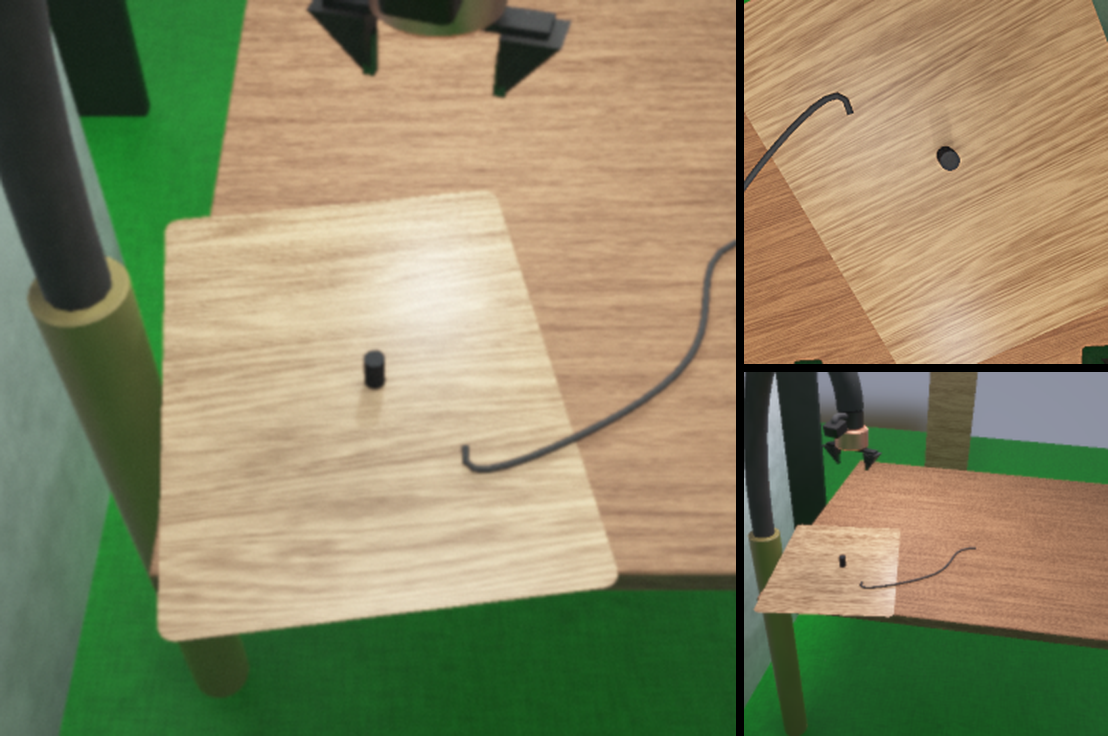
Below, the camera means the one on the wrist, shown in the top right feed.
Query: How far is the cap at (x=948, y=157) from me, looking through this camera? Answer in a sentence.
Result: Measured from the camera, the cap at (x=948, y=157) is 36.5 cm away.
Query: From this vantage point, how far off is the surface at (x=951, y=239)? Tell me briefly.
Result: The depth of the surface at (x=951, y=239) is 41.7 cm.
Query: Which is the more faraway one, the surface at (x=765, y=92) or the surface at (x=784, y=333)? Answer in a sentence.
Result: Between the surface at (x=765, y=92) and the surface at (x=784, y=333), the greater distance from the camera belongs to the surface at (x=784, y=333).
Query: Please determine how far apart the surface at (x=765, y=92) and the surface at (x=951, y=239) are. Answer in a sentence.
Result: Taking depth into account, the surface at (x=765, y=92) and the surface at (x=951, y=239) are 23.2 cm apart.
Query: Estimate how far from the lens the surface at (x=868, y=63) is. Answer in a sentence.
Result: The camera sees the surface at (x=868, y=63) at a depth of 36.8 cm.
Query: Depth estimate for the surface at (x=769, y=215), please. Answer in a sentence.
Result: Measured from the camera, the surface at (x=769, y=215) is 39.3 cm away.
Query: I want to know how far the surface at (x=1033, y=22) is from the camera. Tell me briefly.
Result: The surface at (x=1033, y=22) is at a depth of 37.4 cm.
